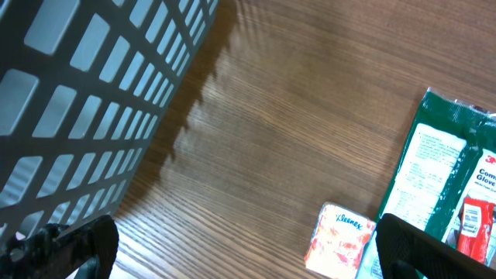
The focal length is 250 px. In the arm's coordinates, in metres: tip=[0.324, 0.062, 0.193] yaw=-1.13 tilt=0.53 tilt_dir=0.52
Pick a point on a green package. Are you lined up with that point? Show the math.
Green package: pixel (445, 173)
Where the gripper would land: (256, 181)
Error right in the image ≈ 0.211 m
Error up in the image ≈ 0.013 m
Image right, in the arm's axes = (cos(yaw), sin(yaw)) = (cos(-1.13), sin(-1.13)) = (0.427, -0.904)
Image up, in the arm's axes = (-sin(yaw), cos(yaw)) = (0.904, 0.427)
Move = error right × image right + error up × image up = 0.211 × (0.427, -0.904) + 0.013 × (0.904, 0.427) = (0.102, -0.185) m
New position = tip + move = (0.324, 0.062) + (0.102, -0.185) = (0.426, -0.123) m
Length of the move = √(0.102² + (-0.185)²) = 0.211 m
Lined up (within 0.02 m)? 0.211 ≥ 0.02, so no
